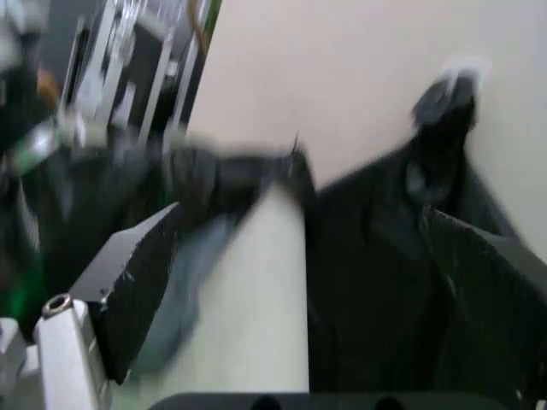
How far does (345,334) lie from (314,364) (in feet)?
0.18

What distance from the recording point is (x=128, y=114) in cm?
106.0

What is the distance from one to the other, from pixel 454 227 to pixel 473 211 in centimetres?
26.2

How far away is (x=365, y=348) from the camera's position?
37.0 cm

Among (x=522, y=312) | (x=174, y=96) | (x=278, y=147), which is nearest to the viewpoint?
(x=522, y=312)

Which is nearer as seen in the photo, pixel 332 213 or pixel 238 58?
pixel 332 213

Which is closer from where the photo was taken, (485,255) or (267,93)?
(485,255)

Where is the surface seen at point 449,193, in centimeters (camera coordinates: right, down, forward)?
(21.7, -1.4, 33.0)

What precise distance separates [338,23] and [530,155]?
32.2 cm

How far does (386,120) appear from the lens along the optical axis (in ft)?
1.34

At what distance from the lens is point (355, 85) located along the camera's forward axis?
451 mm

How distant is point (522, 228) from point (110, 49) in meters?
1.16

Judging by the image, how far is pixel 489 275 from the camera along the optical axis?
0.276 ft

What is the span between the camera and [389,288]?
0.36 m

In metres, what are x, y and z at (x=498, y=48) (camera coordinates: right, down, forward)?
(0.280, -0.147, 0.333)

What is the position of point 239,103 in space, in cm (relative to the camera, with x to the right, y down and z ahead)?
(-6.7, -17.7, 62.5)

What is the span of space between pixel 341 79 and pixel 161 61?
0.86 metres

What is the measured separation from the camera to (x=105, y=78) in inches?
38.70

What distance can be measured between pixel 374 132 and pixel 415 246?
0.14 m

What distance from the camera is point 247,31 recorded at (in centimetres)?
64.8

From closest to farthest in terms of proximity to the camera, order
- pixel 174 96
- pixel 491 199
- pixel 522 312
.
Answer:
pixel 522 312 → pixel 491 199 → pixel 174 96

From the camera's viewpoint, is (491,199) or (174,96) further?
(174,96)

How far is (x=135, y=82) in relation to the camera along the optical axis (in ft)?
3.43
